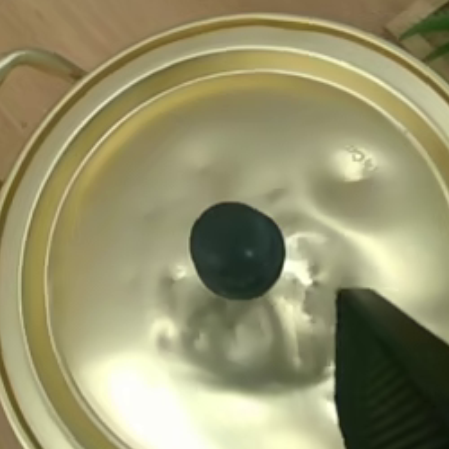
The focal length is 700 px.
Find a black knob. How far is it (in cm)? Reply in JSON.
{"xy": [236, 241], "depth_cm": 18.8}
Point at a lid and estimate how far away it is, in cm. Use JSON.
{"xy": [171, 403], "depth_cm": 20.7}
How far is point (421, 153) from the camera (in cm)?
21.9
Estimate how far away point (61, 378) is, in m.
0.217
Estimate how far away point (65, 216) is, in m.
0.234
